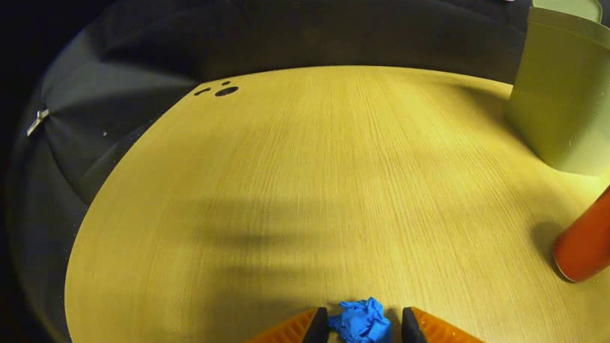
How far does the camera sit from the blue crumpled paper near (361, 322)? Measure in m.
0.104

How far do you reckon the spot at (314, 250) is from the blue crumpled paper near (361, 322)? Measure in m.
0.077

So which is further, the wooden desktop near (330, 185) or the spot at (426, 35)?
spot at (426, 35)

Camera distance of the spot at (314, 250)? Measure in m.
0.174

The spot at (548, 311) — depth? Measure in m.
0.080

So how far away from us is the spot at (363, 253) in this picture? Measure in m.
0.165

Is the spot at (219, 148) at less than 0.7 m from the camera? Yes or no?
yes

